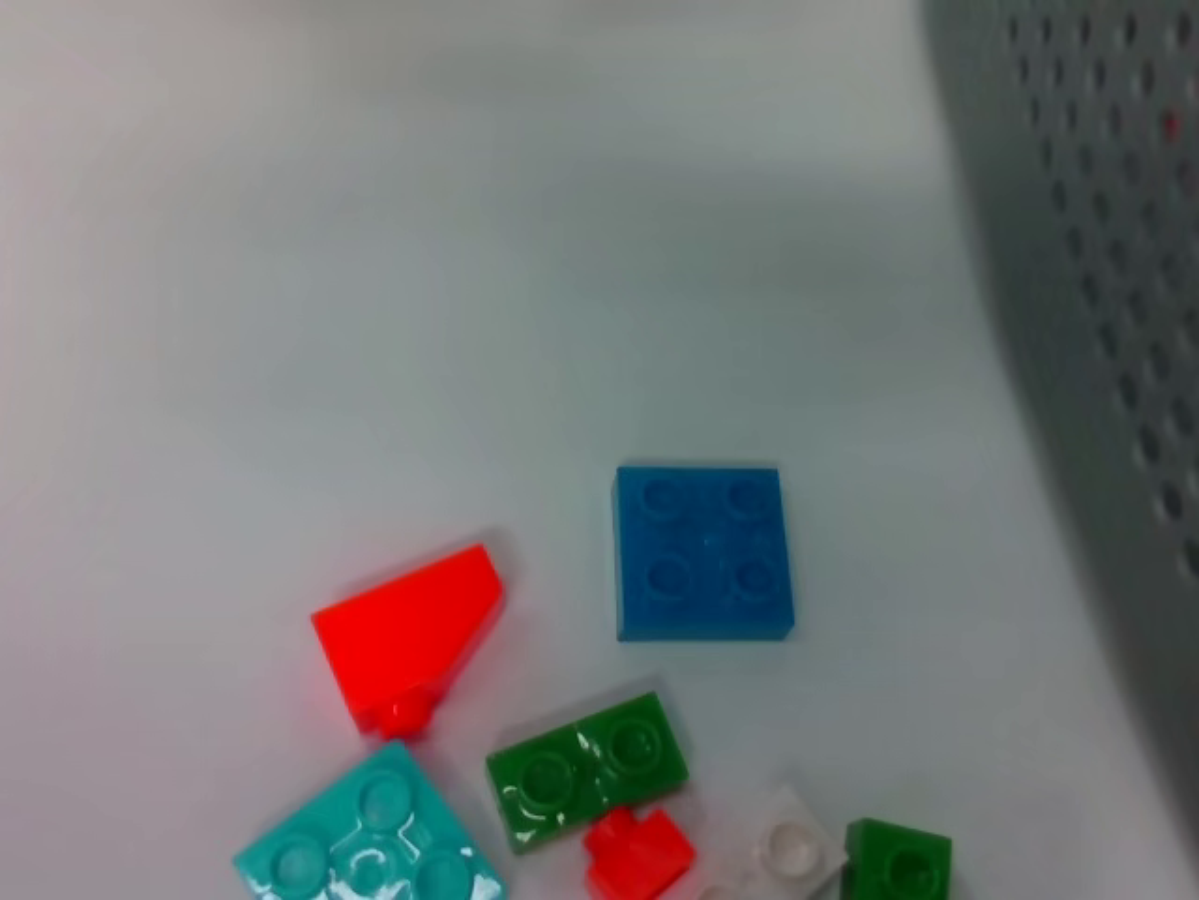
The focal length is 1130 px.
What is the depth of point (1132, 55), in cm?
17.7
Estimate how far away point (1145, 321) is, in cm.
18.4
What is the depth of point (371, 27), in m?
0.256
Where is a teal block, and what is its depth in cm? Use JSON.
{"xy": [381, 835], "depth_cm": 17.8}
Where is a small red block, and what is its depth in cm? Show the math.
Position in the image: (398, 638)
Edge pixels: (339, 684), (489, 620)
Size in the image = √((489 − 339)² + (684 − 620)²) = 163 px
Real size ≈ 2.6 cm
Depth = focal length × real size ÷ size in the image = 1130 × 2.6 ÷ 163 = 18.0 cm
